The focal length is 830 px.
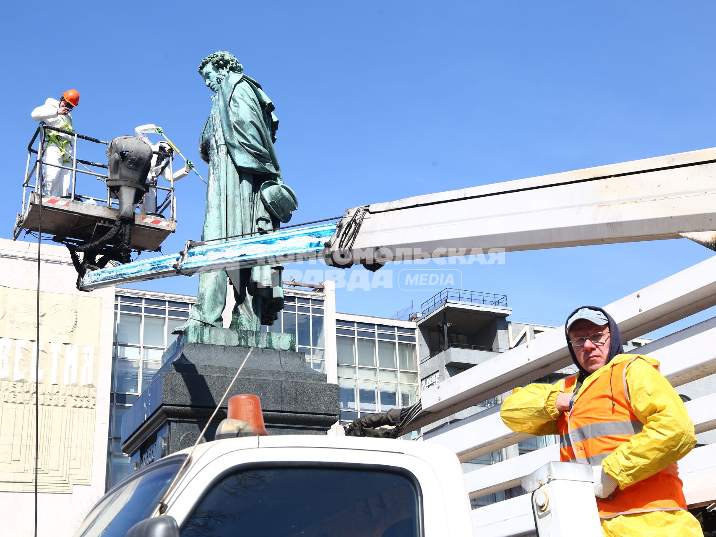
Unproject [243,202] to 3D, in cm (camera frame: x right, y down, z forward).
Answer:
(-110, -63, 795)

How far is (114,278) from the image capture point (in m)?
6.96

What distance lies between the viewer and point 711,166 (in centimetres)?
455

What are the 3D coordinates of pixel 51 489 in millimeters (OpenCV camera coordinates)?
(-12419, 8957, 33544)

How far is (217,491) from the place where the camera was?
232 centimetres

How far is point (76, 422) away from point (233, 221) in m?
29.9

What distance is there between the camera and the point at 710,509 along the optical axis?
5.87 metres

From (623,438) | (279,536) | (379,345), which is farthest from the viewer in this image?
(379,345)

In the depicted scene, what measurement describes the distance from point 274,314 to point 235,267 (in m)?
1.78

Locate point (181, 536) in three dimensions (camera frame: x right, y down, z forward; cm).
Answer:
(-47, 72, 223)

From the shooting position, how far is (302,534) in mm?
2365

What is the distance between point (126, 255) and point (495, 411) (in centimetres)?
372

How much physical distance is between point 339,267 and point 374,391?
34.2 meters

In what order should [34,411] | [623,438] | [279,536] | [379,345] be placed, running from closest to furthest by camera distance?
[279,536]
[623,438]
[34,411]
[379,345]

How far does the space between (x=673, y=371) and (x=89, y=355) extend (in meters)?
33.1

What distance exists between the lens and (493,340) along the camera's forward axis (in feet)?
136

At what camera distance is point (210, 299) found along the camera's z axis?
7533mm

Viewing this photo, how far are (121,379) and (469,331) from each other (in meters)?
17.4

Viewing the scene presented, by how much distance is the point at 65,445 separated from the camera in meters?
34.4

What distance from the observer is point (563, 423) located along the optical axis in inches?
133

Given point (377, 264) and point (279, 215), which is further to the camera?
point (279, 215)

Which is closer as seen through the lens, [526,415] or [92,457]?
[526,415]

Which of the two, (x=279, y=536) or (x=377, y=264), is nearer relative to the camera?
(x=279, y=536)
